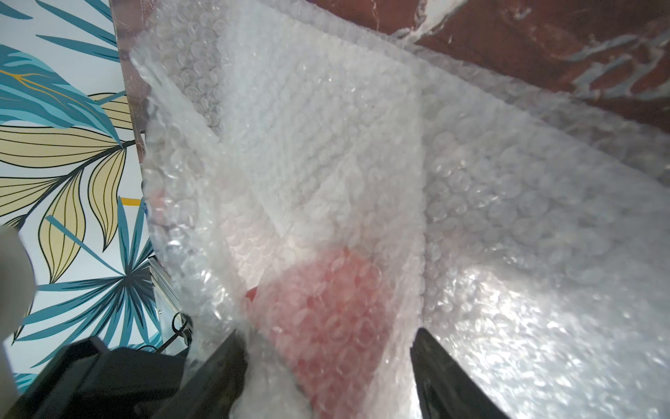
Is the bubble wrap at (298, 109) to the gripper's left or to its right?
left
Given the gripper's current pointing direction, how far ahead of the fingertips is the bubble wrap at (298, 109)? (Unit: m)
about 0.10 meters
